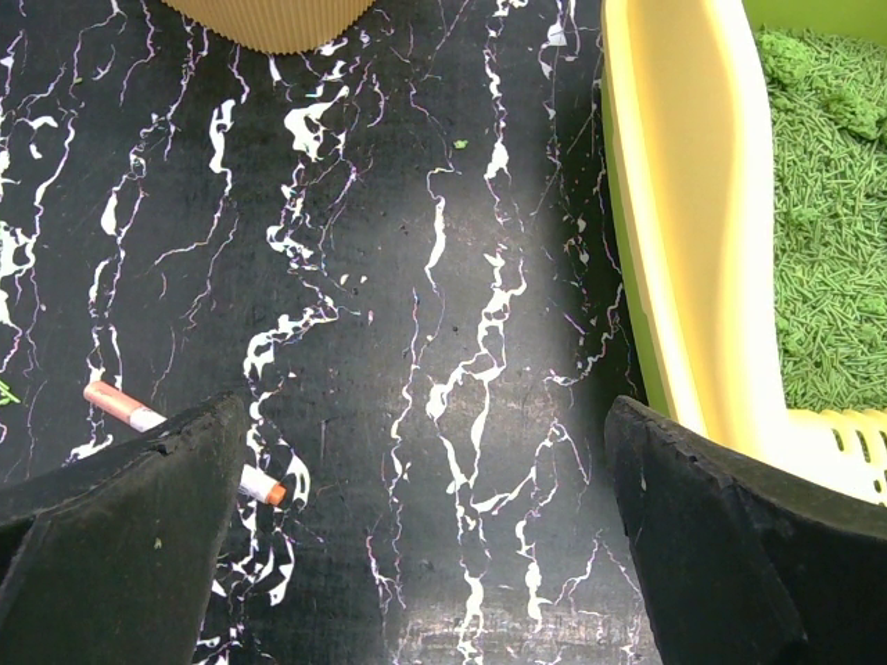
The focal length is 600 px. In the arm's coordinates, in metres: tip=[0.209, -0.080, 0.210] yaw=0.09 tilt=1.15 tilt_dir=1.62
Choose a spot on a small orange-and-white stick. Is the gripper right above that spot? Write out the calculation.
Small orange-and-white stick: at (104, 395)
Going straight down, the gripper lands at: (395, 462)
Error right in the image ≈ -0.161 m
Error up in the image ≈ 0.034 m
Image right, in the arm's axes = (cos(yaw), sin(yaw)) = (cos(0.09), sin(0.09)) = (0.996, 0.090)
Image up, in the arm's axes = (-sin(yaw), cos(yaw)) = (-0.090, 0.996)
Move = error right * image right + error up * image up = -0.161 * (0.996, 0.090) + 0.034 * (-0.090, 0.996) = (-0.163, 0.019) m
New position = tip + move = (0.209, -0.080) + (-0.163, 0.019) = (0.046, -0.061) m
Distance to move = sqrt((-0.163)^2 + 0.019^2) = 0.164 m
Lined up (within 0.02 m)? 0.164 >= 0.02, so no
